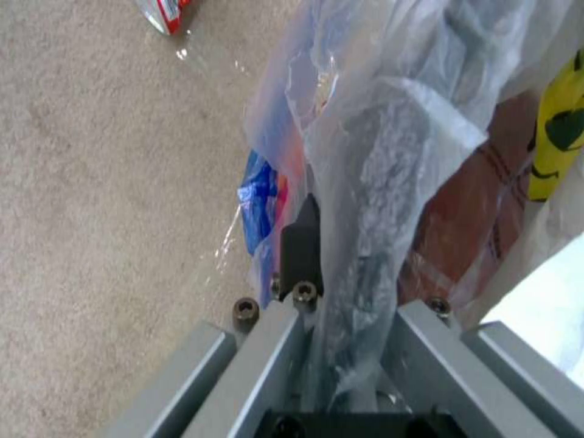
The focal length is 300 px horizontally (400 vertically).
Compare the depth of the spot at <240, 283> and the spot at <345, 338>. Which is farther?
The spot at <240, 283>.
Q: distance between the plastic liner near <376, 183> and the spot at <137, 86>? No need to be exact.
About 14 in.
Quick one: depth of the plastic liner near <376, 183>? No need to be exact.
About 3 in.
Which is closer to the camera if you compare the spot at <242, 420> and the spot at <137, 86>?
The spot at <242, 420>.
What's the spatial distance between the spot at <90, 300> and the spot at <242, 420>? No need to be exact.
About 14 in.
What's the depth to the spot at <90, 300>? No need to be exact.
About 14 in.
